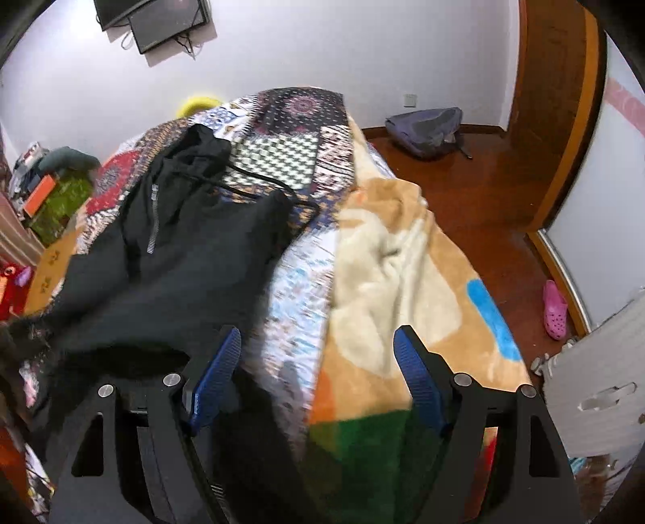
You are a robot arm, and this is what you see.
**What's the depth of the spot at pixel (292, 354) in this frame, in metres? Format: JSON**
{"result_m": 0.169}

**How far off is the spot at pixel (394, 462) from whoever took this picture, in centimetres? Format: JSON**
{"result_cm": 11.1}

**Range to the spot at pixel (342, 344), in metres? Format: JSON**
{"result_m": 0.169}

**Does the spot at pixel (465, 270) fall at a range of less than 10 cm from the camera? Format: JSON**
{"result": false}

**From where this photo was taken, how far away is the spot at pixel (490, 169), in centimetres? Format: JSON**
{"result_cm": 114.1}

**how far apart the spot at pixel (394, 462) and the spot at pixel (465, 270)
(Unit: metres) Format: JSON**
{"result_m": 0.211}

